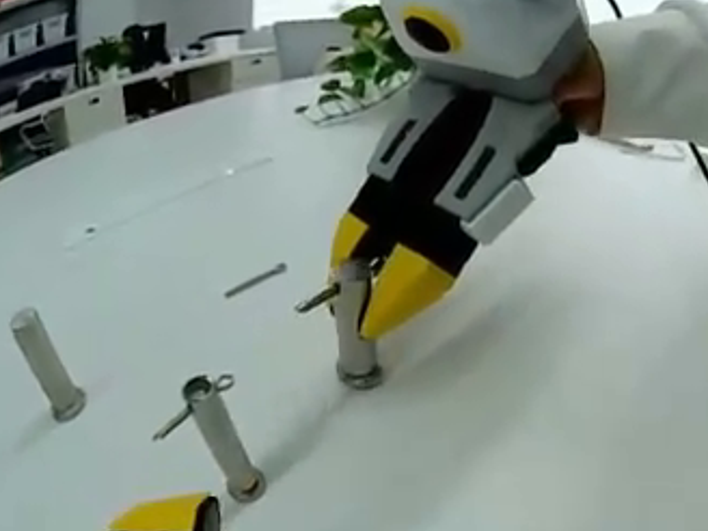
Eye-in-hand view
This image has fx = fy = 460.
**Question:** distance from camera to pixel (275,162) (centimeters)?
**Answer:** 57.6 centimeters

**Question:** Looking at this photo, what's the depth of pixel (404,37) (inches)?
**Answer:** 7.2 inches

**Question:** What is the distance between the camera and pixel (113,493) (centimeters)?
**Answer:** 18.3 centimeters

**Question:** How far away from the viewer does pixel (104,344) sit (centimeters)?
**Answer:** 28.1 centimeters

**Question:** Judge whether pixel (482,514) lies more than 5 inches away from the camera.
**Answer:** yes

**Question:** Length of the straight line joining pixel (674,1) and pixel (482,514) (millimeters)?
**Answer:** 280 millimeters

